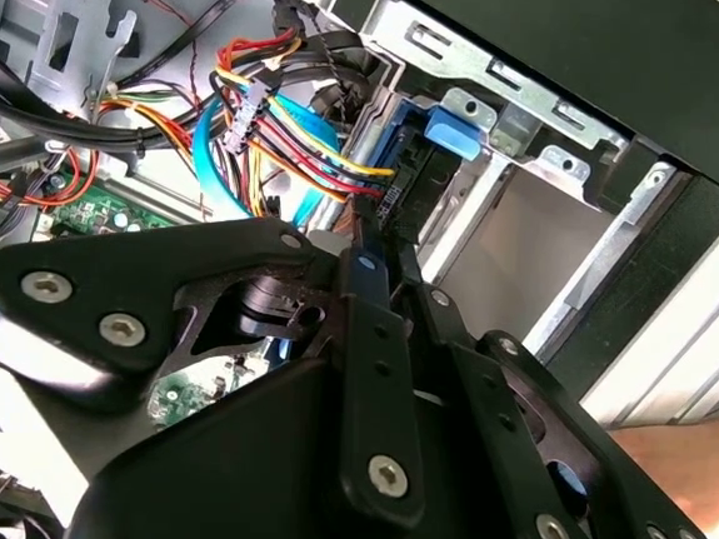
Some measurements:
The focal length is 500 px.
Taking 9 inches as the threshold, is the point at (664, 265) beyond it from the camera? no
Taking 2 inches as the threshold, is the point at (399, 445) beyond it from the camera? yes
Taking 3 inches as the threshold, is the point at (493, 31) beyond it from the camera? yes
Taking 5 inches as the threshold, is the point at (325, 368) beyond it from the camera? no
Taking 4.9 inches as the threshold, is the point at (510, 189) beyond it from the camera? yes
